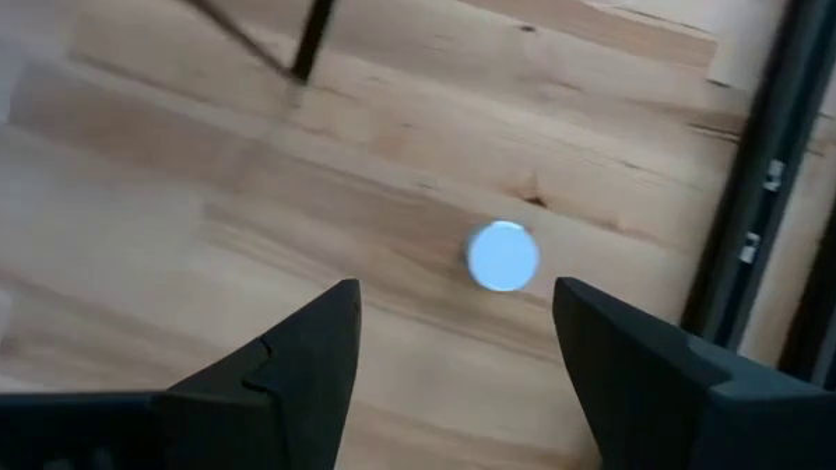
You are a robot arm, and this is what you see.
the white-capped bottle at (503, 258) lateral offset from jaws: 0.9 in right
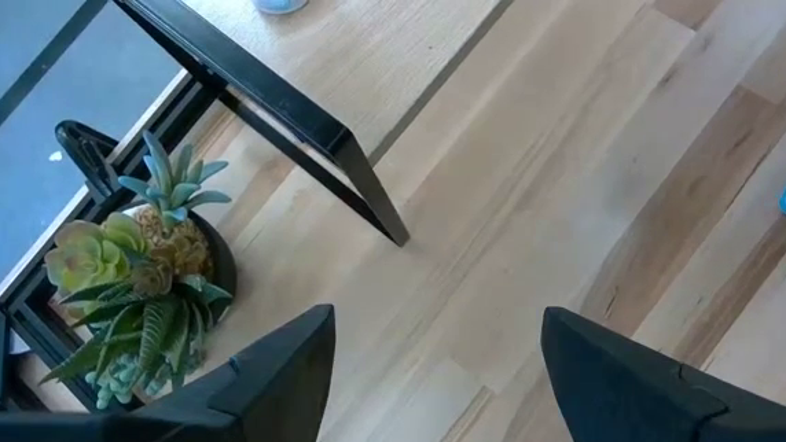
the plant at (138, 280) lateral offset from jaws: 6.2 in left
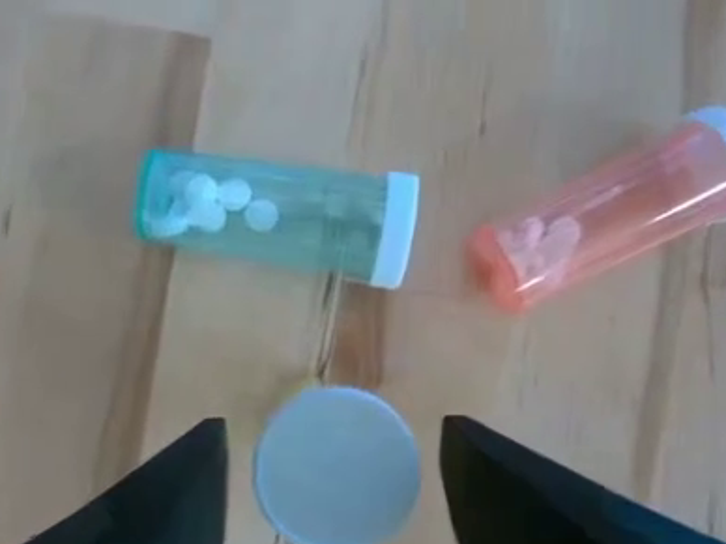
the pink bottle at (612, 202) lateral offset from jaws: 2.8 in right
